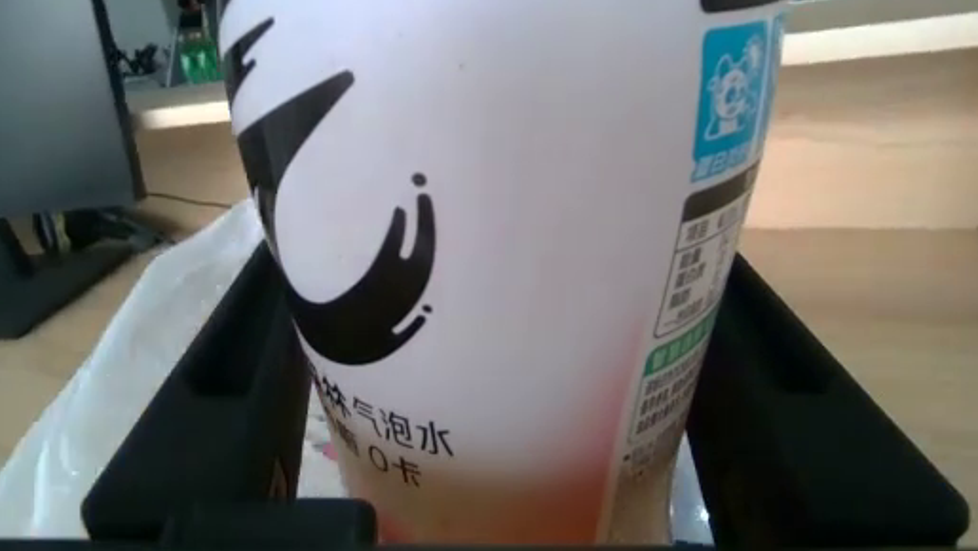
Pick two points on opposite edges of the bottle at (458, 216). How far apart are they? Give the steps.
True size: about 5.7 cm
Edges: (263, 216), (743, 216)
Size in the image = 743 - 263 = 480 px
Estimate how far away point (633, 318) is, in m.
0.070
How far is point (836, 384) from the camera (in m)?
0.080
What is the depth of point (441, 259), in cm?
6.6
